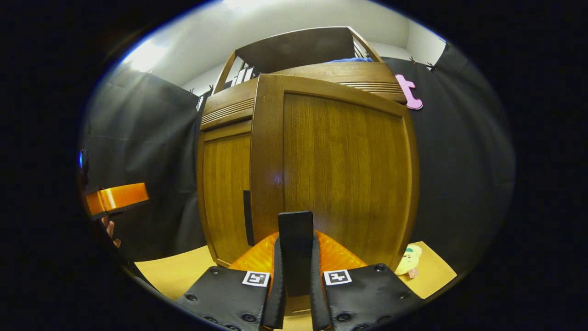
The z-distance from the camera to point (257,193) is 160 millimetres.
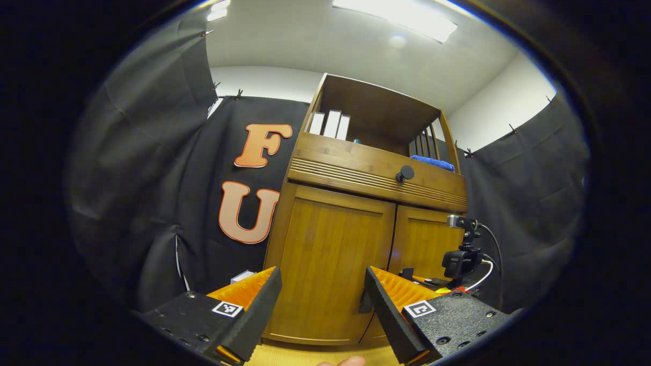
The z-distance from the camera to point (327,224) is 364 millimetres.
